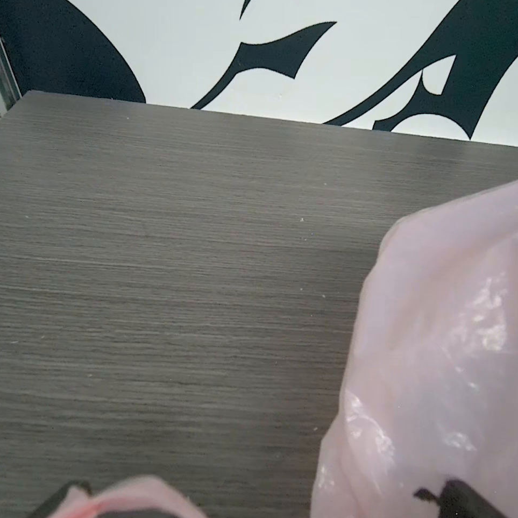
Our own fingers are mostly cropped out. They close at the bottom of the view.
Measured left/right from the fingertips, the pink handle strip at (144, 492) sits 4.5 cm to the left.
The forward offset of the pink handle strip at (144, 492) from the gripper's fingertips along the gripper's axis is 3.7 cm.
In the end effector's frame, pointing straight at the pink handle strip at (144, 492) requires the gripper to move down.
